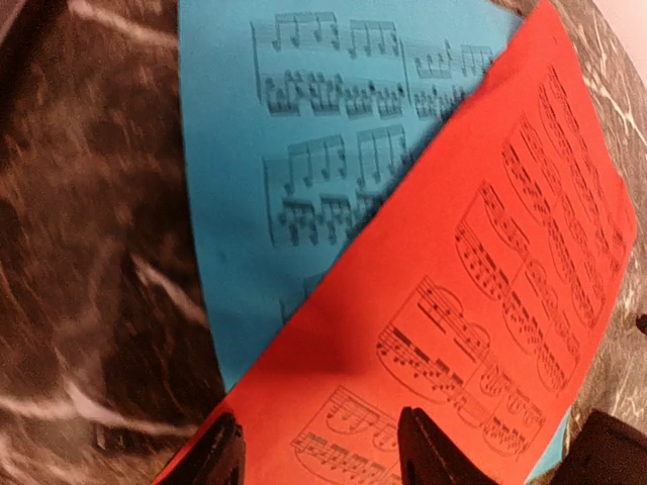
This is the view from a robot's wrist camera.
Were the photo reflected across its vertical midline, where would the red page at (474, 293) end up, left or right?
left
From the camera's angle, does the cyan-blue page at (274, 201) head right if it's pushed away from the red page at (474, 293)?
no
